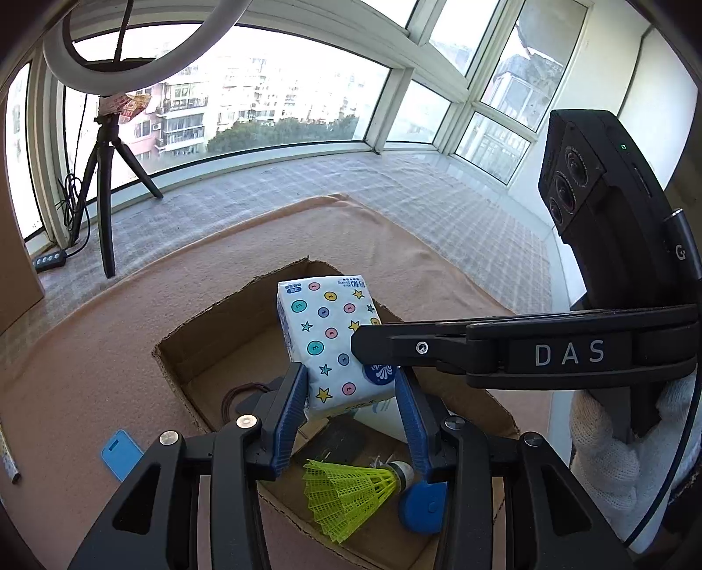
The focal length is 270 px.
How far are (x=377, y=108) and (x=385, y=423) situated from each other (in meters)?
0.899

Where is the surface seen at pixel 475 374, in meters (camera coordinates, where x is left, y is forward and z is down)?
(-0.037, 0.073, 0.023)

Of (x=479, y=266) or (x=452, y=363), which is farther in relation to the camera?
(x=479, y=266)

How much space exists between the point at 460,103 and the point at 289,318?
61.15 inches

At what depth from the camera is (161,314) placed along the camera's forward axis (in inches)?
8.92

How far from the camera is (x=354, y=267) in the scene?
36.4cm

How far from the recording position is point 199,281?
270 millimetres

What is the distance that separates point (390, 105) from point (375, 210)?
500mm

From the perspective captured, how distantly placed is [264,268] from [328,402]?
0.234 m

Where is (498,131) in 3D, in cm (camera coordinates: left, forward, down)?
(-81.1, 113.1, -93.8)

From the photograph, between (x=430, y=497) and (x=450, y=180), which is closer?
(x=430, y=497)

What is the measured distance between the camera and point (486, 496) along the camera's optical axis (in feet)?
0.145

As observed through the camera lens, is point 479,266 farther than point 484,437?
Yes

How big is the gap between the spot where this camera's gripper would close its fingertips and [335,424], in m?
0.106

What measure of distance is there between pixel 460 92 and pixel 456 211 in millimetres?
878

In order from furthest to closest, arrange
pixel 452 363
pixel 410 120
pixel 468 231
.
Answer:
pixel 410 120 → pixel 468 231 → pixel 452 363

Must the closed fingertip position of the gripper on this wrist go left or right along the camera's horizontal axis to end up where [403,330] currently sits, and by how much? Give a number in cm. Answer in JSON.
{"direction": "right", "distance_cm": 2.1}

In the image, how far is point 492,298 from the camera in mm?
421

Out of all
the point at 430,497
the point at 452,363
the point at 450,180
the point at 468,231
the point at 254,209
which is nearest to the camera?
the point at 452,363

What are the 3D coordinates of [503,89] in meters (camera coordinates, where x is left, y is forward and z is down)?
(-0.822, 0.963, -1.145)

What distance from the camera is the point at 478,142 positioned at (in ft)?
4.043

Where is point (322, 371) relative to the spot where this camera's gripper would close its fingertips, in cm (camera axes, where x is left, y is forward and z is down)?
(1.4, -0.9, -0.2)

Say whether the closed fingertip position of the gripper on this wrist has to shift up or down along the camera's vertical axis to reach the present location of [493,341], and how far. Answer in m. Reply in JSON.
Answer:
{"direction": "up", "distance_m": 0.022}

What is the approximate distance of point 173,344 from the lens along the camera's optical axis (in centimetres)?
15.8

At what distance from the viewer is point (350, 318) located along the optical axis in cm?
14.0

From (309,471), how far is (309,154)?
670 mm

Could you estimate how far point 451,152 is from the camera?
132.1cm
